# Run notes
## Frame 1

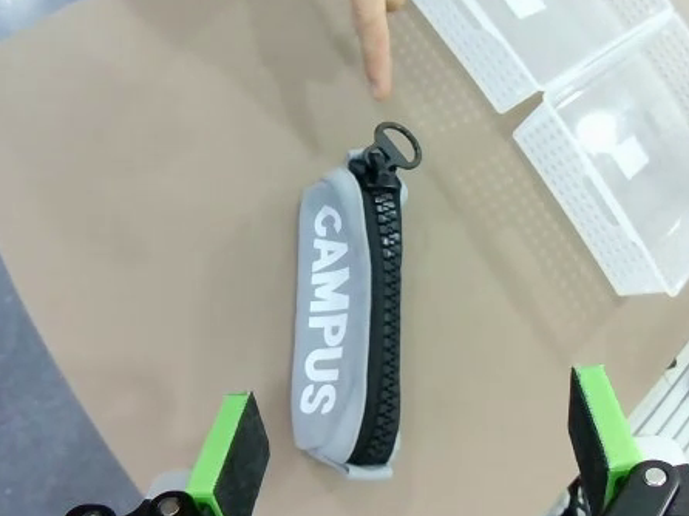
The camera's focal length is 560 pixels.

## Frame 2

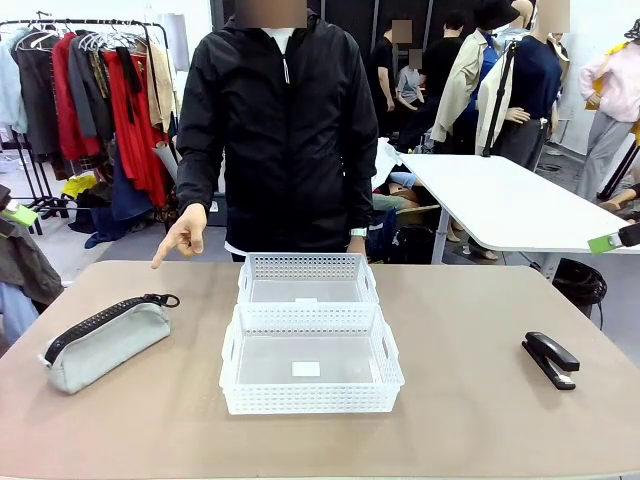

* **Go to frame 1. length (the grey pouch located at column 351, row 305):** 21 cm
